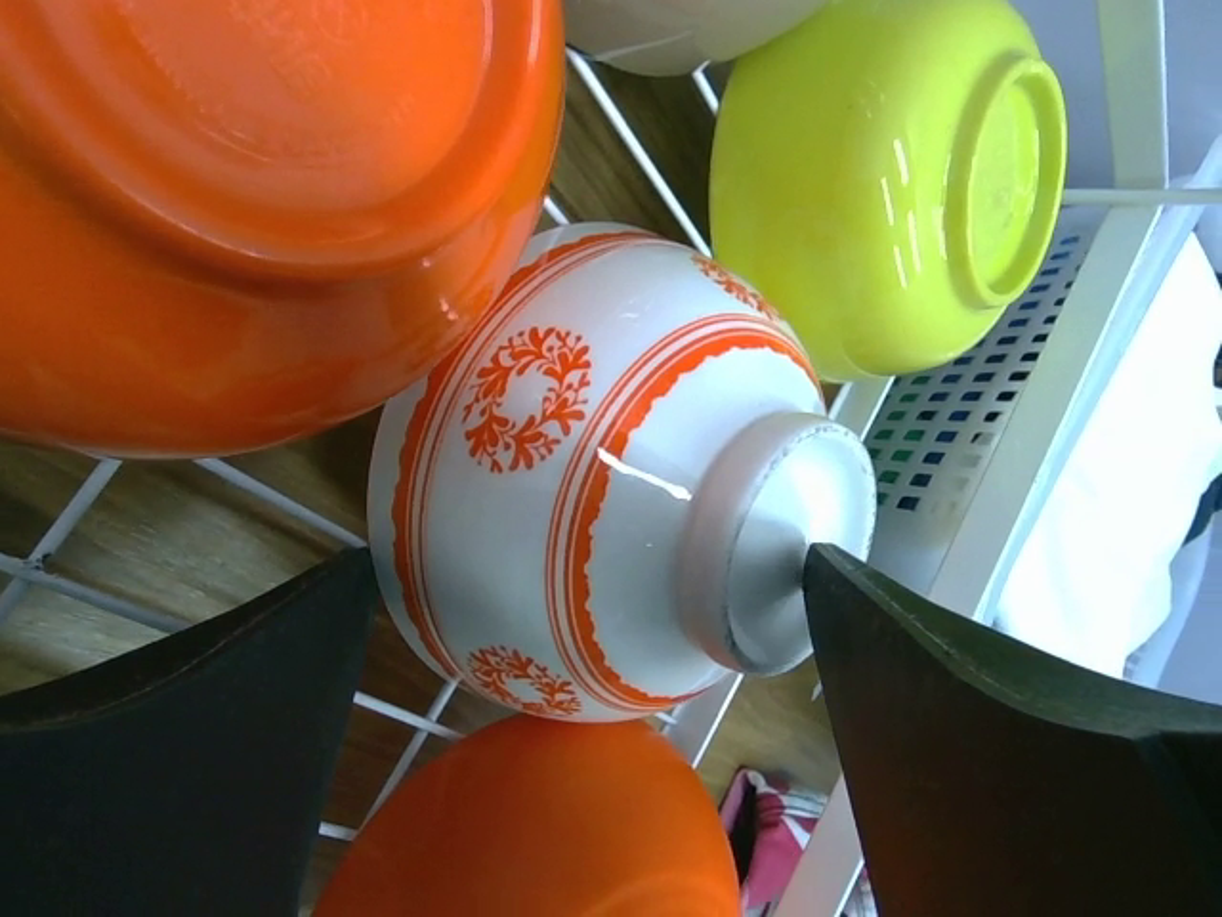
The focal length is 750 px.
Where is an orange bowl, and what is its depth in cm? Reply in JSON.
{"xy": [541, 816], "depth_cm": 15.5}
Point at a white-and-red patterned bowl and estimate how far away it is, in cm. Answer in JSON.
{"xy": [604, 488], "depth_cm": 12.3}
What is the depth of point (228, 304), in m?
0.074
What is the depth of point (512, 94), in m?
0.080
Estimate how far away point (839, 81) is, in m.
0.168
